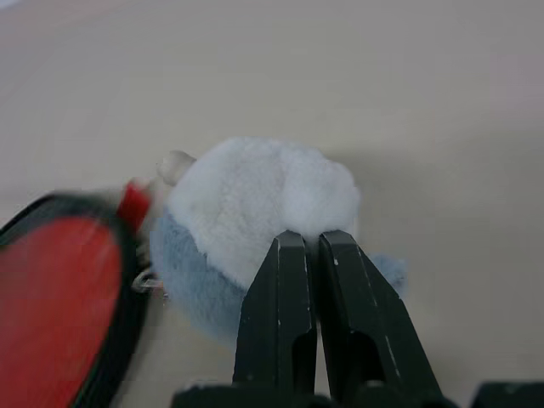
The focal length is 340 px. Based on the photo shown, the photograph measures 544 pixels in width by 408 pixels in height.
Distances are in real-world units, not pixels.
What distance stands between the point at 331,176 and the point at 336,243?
2.8cm

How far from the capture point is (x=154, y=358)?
6.51 inches

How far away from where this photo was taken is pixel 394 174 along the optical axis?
0.157 metres

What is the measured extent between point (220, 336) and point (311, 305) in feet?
0.162

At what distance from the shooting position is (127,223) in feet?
0.677

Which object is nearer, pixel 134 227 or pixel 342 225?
pixel 342 225

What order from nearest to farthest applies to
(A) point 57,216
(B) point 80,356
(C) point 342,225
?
1. (C) point 342,225
2. (B) point 80,356
3. (A) point 57,216

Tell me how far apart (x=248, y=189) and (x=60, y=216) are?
177 mm

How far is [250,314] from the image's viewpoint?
0.211 ft

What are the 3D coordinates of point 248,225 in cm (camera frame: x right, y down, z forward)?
(-0.6, 0.7, 10.3)

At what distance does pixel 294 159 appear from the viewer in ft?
0.365

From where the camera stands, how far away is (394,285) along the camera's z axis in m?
0.102

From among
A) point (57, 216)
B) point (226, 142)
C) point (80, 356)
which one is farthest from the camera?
point (57, 216)

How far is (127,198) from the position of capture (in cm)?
21.9

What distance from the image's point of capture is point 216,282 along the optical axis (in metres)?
0.103

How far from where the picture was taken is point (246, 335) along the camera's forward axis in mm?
61

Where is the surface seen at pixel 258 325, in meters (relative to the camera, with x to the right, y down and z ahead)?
(-0.002, 0.023, 0.062)

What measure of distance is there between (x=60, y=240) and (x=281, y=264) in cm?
19.7

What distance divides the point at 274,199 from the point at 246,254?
0.019 meters

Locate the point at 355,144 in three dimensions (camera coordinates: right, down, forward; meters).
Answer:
(0.046, -0.031, 0.174)

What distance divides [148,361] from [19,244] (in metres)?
0.137

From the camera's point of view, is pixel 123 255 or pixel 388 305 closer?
pixel 388 305

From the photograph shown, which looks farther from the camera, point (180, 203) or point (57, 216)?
point (57, 216)
